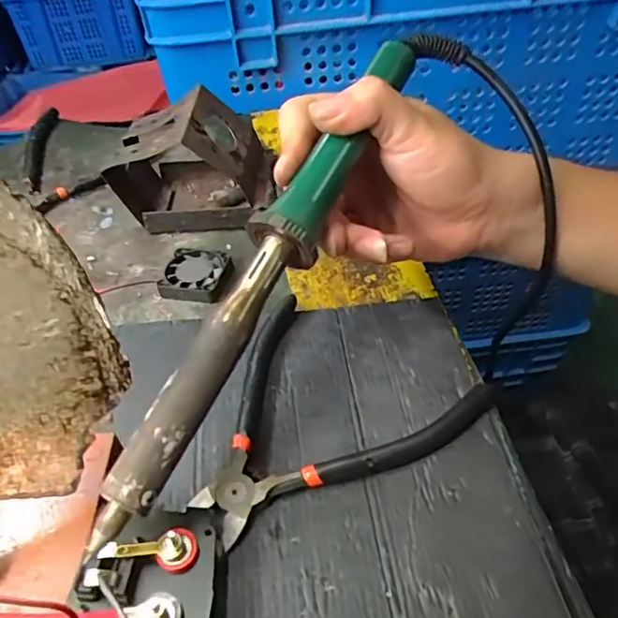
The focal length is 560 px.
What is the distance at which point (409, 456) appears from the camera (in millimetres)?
267

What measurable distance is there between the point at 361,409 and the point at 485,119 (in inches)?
17.45

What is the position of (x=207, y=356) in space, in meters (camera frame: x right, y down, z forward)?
(-0.039, 0.018, 0.218)

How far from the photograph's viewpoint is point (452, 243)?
11.88 inches

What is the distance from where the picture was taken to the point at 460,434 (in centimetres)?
27.5

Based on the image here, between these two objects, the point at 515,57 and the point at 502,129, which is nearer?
the point at 515,57

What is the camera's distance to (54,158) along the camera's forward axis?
48.4 centimetres

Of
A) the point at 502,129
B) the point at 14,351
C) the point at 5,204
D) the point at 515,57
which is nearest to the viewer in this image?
the point at 5,204

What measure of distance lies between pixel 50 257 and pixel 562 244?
0.26 meters

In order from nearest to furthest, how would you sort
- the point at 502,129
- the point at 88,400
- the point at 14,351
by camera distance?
the point at 14,351
the point at 88,400
the point at 502,129

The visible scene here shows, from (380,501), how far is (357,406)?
0.05m

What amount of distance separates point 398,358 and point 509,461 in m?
0.08

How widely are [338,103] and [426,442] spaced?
162mm

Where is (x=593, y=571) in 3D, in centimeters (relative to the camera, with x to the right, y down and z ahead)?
(18.0, 16.6, 35.5)

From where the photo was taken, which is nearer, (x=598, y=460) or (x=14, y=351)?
(x=14, y=351)

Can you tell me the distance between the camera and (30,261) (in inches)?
7.27

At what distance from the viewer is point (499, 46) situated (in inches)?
21.80

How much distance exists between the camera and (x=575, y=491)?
1.247ft

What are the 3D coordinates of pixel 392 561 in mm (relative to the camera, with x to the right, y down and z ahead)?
(35, 107, 237)

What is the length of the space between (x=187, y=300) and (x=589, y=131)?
0.52 metres

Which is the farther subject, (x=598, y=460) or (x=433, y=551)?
(x=598, y=460)

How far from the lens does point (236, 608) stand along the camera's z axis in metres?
0.23

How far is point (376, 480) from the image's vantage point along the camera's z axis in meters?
0.26
